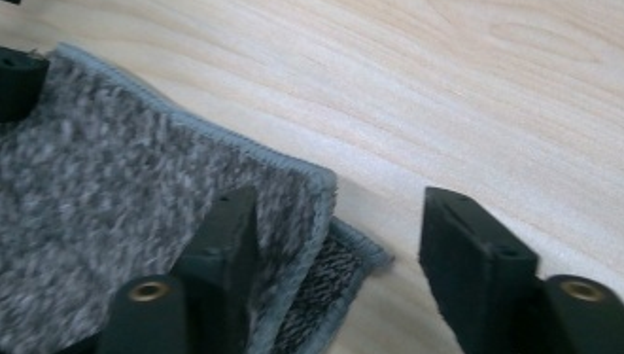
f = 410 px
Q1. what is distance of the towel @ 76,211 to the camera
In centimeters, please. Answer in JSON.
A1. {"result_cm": 12.3}

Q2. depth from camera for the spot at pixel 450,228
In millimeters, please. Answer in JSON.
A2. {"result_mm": 84}

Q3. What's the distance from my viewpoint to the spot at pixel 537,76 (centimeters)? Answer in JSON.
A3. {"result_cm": 14.2}

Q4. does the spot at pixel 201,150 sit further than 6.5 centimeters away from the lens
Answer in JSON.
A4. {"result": true}

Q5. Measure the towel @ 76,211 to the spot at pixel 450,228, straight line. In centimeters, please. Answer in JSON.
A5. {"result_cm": 10.7}

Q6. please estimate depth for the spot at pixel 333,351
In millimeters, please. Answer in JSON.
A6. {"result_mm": 117}

